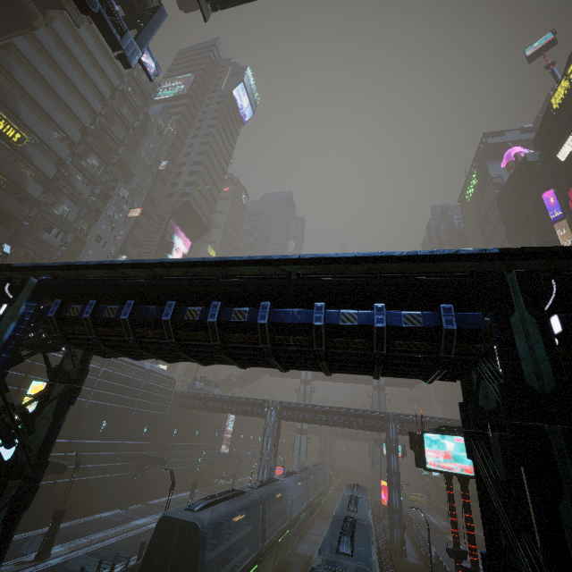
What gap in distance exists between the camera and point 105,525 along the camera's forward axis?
23938 mm

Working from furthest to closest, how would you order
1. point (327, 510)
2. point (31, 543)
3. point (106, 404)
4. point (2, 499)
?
point (327, 510), point (106, 404), point (31, 543), point (2, 499)

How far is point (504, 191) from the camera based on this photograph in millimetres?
55125

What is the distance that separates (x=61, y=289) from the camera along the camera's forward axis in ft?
28.9

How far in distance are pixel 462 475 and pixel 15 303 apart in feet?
56.1

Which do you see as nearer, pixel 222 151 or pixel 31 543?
pixel 31 543

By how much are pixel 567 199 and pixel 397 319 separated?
4614cm

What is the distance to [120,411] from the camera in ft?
94.0

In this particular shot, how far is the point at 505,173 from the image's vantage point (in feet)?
232

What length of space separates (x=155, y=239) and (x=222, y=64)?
59.9 metres

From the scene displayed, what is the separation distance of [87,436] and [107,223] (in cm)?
2921

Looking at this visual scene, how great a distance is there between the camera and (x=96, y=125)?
38.0m

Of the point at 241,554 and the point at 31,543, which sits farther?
the point at 31,543

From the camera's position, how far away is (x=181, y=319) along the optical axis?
7535 mm

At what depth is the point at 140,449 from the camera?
31297 millimetres

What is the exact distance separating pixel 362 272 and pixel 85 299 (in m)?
8.29

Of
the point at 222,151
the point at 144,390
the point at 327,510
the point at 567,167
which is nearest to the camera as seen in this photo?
the point at 144,390

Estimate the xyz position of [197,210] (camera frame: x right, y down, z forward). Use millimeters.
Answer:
(-17607, -14953, 56625)

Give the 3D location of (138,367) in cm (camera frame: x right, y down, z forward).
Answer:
(-1639, 912, 3189)

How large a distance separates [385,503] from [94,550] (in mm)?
38699

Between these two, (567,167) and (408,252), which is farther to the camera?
(567,167)

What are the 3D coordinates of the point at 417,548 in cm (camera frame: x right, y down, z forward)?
(1283, 2552, 2783)

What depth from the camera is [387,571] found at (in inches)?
836
